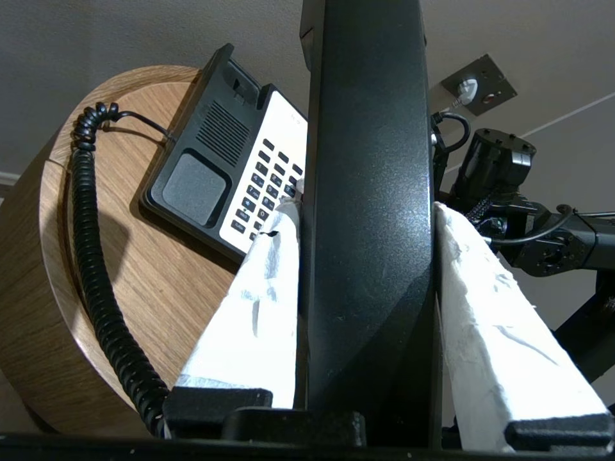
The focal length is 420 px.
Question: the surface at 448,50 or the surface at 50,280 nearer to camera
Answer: The surface at 50,280.

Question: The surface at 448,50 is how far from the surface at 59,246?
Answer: ~62.1 cm.

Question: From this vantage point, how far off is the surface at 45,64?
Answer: ~51.8 cm.

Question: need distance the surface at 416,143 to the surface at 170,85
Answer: ~37.6 cm.

